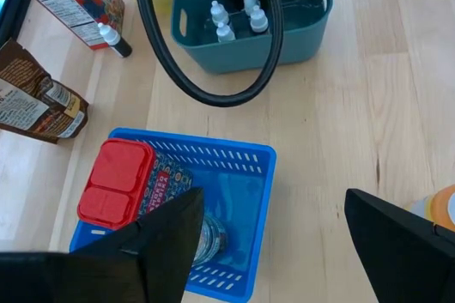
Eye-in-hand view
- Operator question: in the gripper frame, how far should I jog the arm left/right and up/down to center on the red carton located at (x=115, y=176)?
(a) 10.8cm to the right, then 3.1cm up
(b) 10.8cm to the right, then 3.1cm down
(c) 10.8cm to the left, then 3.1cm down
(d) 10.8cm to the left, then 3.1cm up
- (c) 10.8cm to the left, then 3.1cm down
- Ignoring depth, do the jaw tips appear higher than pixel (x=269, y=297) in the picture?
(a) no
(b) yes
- (b) yes
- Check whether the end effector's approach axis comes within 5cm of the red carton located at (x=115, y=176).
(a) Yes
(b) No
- (b) No
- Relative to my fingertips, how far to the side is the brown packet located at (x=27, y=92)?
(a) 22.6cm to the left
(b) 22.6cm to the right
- (a) 22.6cm to the left
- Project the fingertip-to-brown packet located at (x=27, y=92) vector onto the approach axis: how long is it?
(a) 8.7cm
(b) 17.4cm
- (b) 17.4cm
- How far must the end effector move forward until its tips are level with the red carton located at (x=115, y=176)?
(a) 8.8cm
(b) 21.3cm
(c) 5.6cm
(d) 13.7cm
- (a) 8.8cm
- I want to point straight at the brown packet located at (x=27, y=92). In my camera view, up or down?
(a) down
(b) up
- (b) up
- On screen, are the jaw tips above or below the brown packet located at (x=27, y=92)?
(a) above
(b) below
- (b) below
